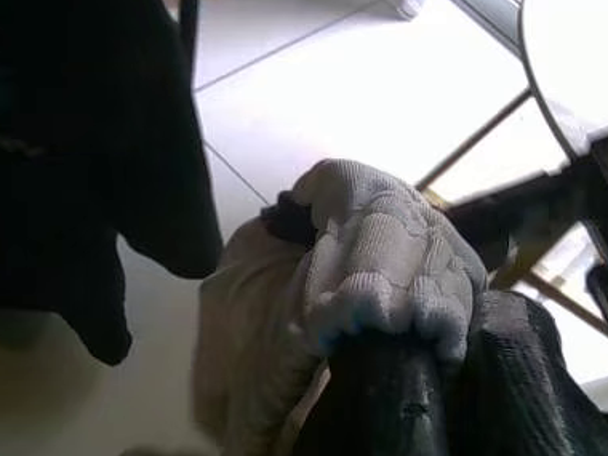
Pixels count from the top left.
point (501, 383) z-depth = 7 centimeters
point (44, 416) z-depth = 83 centimeters
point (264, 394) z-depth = 9 centimeters
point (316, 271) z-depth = 9 centimeters
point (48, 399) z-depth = 84 centimeters
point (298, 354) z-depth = 8 centimeters
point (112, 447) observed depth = 82 centimeters
